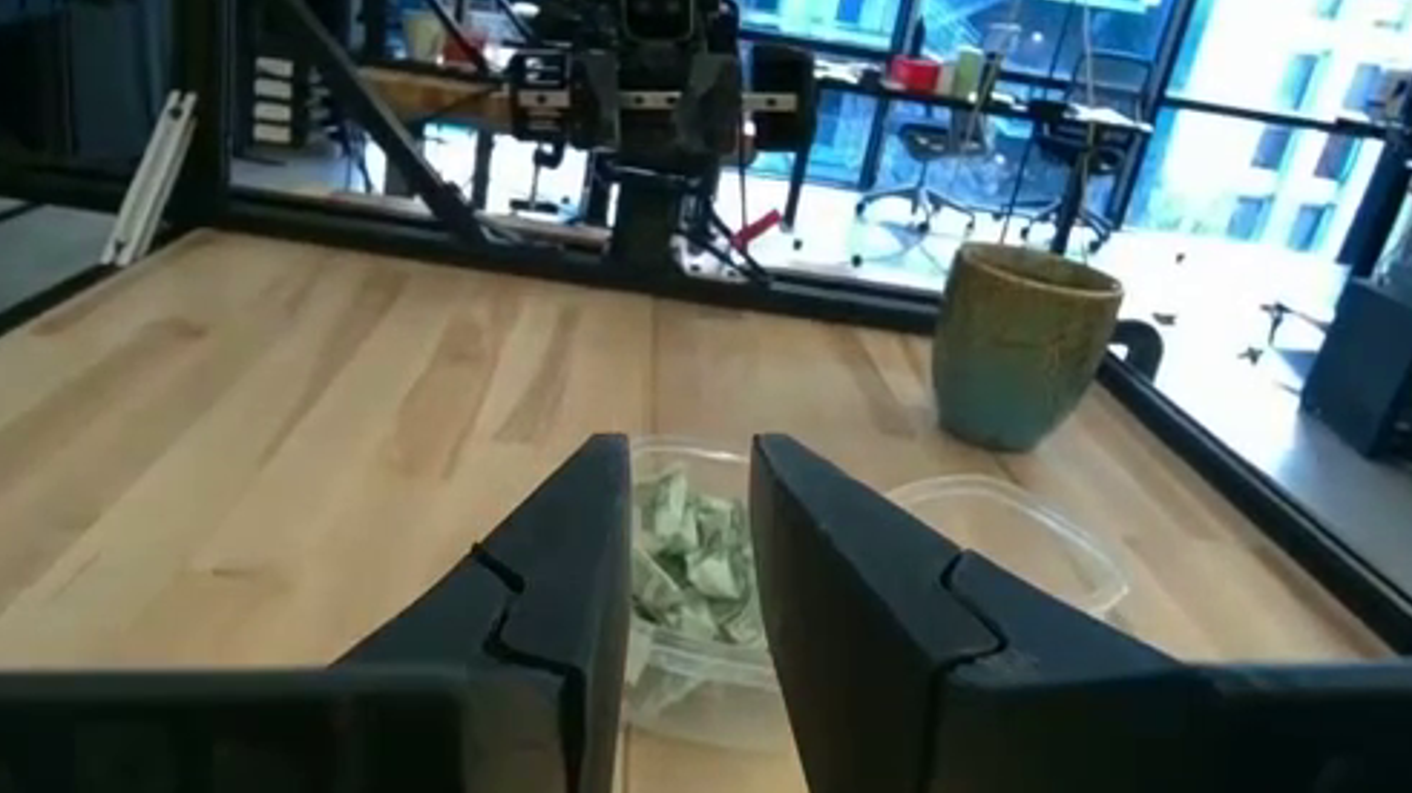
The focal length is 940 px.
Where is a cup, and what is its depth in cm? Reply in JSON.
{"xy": [1033, 303], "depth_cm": 54.7}
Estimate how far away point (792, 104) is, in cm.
58.0
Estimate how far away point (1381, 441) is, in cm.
295.6
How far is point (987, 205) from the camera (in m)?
4.336
